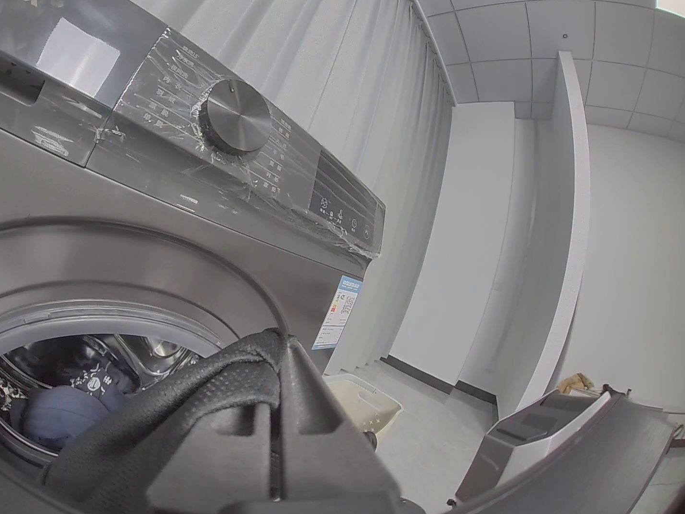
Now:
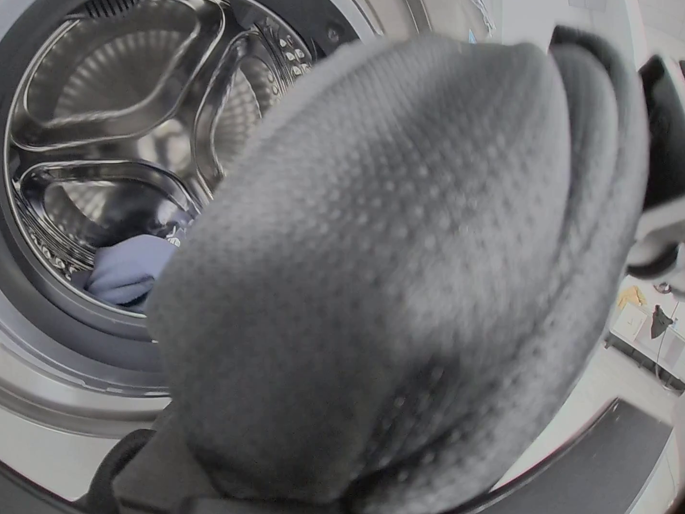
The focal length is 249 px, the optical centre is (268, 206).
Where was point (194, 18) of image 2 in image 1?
hidden
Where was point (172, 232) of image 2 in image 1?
[95, 370]
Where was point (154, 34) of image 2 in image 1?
hidden
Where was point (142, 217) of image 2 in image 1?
[71, 352]
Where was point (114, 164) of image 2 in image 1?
hidden
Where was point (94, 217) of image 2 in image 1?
[30, 349]
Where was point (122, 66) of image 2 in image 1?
hidden
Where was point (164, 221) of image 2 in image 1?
[89, 358]
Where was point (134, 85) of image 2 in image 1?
hidden
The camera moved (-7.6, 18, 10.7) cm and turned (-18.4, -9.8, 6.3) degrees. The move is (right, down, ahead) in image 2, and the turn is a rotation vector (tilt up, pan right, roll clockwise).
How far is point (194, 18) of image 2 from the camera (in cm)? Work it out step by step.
Match in image 1: hidden, so can't triangulate
Estimated depth: about 33.8 cm
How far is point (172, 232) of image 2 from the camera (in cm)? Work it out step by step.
Match in image 1: (95, 370)
Lens distortion: too large to triangulate
Estimated depth: about 44.7 cm
